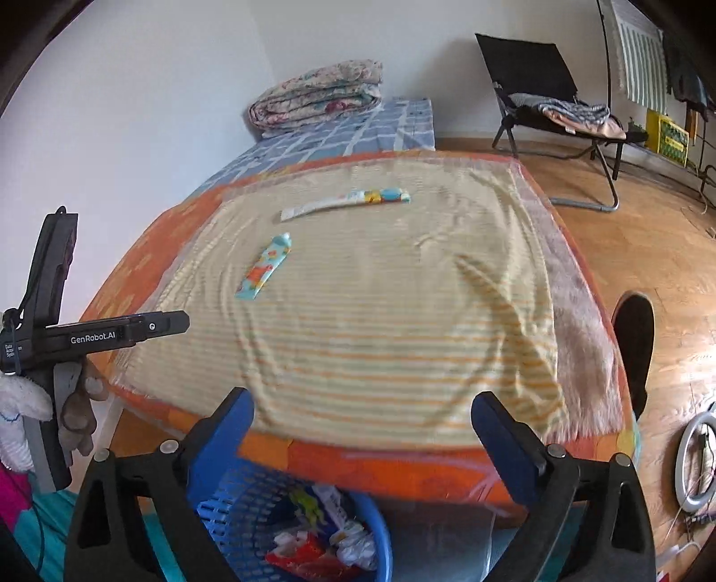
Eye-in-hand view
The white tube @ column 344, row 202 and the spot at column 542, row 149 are 56.0in apart.
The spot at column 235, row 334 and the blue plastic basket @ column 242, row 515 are 9.7in apart.
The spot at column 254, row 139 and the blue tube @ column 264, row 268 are 48.0in apart.
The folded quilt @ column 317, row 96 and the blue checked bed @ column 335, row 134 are 16.8in apart.
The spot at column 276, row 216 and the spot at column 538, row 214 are 14.5in apart.
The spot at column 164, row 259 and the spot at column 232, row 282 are 11.0in apart.
